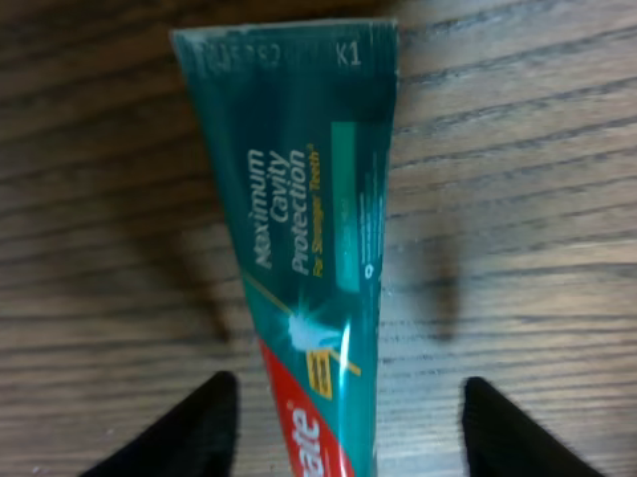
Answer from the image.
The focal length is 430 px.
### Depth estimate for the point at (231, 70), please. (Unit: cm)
6.3 cm

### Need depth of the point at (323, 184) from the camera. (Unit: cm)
6.7 cm

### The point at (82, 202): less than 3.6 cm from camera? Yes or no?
No

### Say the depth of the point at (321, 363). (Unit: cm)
8.1 cm

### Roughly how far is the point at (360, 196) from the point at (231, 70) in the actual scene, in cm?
2.6 cm

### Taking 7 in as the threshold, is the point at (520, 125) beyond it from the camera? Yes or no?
No

